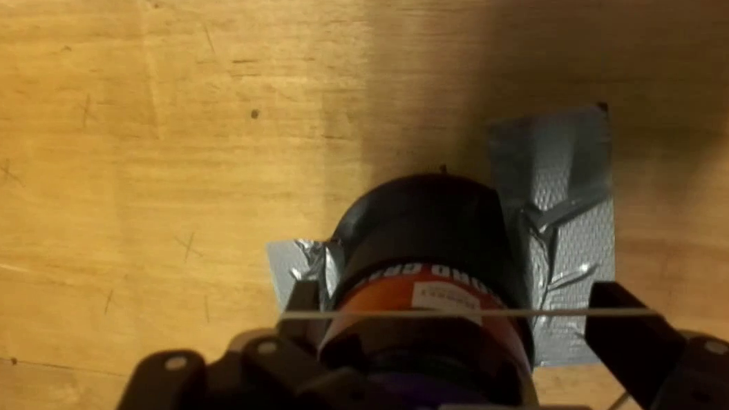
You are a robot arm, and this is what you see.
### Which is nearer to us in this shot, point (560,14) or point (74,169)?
Point (560,14)

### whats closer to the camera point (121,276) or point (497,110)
Point (497,110)

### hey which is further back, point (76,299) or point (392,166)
Point (76,299)

